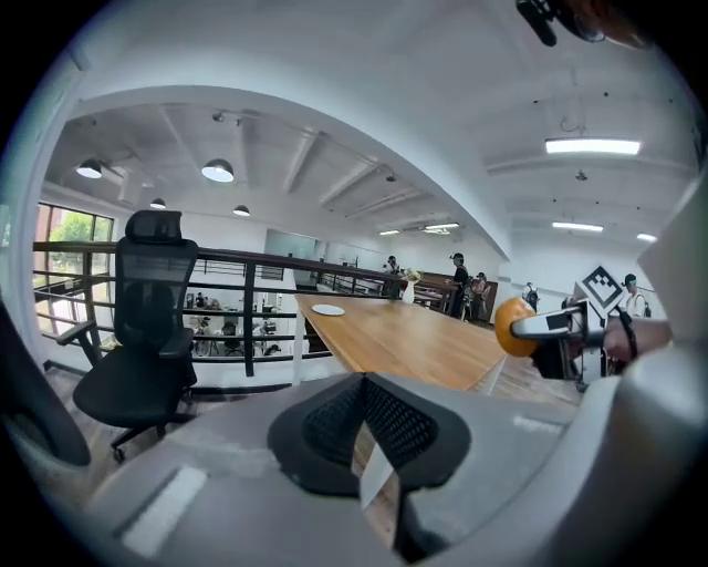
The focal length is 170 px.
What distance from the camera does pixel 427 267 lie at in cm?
560.5

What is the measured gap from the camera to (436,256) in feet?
17.836

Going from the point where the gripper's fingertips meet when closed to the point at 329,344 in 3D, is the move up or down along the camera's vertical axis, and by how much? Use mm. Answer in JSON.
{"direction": "down", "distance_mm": 132}

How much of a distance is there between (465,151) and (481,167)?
68.5cm

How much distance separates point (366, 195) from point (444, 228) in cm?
279.1

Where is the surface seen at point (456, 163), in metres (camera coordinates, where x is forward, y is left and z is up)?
(1.888, -1.449, 1.791)

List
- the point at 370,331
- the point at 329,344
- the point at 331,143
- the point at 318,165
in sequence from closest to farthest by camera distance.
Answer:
the point at 329,344 < the point at 370,331 < the point at 331,143 < the point at 318,165

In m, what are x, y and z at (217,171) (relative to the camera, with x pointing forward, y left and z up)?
(1.750, 2.060, 1.713)

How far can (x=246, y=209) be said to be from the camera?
183.44 inches

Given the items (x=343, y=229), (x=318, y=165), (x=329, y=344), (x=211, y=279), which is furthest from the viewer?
(x=343, y=229)

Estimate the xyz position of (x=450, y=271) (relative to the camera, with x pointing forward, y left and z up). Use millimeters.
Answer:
(5085, -3115, 483)

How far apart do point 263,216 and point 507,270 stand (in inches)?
322.17

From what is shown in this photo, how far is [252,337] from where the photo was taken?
1.036m

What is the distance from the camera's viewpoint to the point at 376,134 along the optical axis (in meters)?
1.185

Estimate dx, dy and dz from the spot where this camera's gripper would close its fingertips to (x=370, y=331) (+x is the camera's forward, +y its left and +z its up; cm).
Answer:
(51.3, -4.4, -11.9)

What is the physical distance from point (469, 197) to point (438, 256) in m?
3.456

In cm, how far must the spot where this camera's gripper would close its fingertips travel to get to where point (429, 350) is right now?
50.6

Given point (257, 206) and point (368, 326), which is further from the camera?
point (257, 206)

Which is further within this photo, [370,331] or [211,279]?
[211,279]

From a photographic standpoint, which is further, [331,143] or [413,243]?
[413,243]

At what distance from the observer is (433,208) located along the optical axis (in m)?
4.634

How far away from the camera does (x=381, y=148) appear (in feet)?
4.255

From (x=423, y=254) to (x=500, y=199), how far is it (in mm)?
3101

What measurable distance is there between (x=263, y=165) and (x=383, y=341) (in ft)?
18.532

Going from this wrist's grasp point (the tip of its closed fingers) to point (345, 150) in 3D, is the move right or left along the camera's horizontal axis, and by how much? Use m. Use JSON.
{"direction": "left", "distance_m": 0.255}

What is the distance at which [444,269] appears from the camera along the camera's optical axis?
522.7cm

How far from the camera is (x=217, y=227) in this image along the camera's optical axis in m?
4.508
